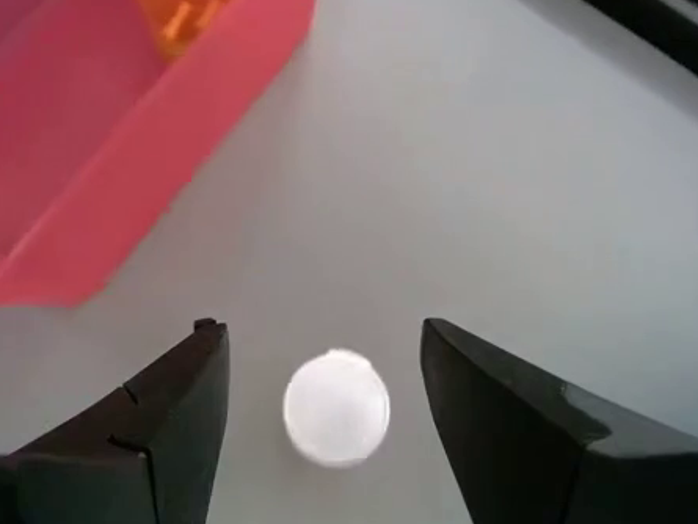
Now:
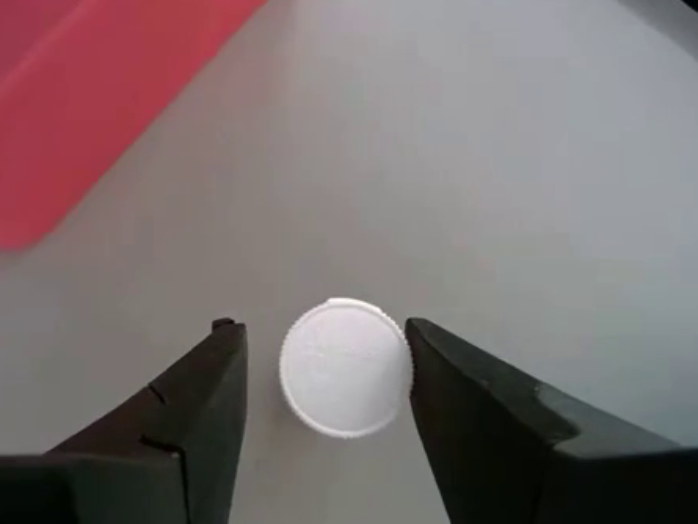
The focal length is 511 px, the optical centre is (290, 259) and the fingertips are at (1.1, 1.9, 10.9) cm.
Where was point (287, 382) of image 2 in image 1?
[288, 417]
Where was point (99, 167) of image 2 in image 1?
[143, 232]
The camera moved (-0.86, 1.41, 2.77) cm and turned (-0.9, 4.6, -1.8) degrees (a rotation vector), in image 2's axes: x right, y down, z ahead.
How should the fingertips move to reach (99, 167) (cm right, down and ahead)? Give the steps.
Match in image 1: (143, 232)
Lens distortion: small
Without the rotation = (143, 232) rotated by (0.9, -4.6, 1.8) degrees = (98, 218)
Disparity in y = 218 - 167 = 51 px
Pixels from centre = 218 - 259 = -41 px
Depth = (focal length * move down - pixels from centre * move ahead) / disparity = (511 * 1.41 - (-41) * 2.77) / 51 = (720.51 - (-113.57)) / 51 = 834.08 / 51 = 16.4 cm
Right of the camera = (x - centre x) * depth / focal length = (99 - 290) * 16.4 / 511 = -6.1 cm
Down from the camera = (y - centre y) * depth / focal length = (167 - 259) * 16.4 / 511 = -3.0 cm
Offset = (right, down, depth) - fingertips = (-6.1, -3.0, 16.4) - (1.1, 1.9, 10.9) = (-7.2, -4.9, 5.5) cm
Between the fingers? no
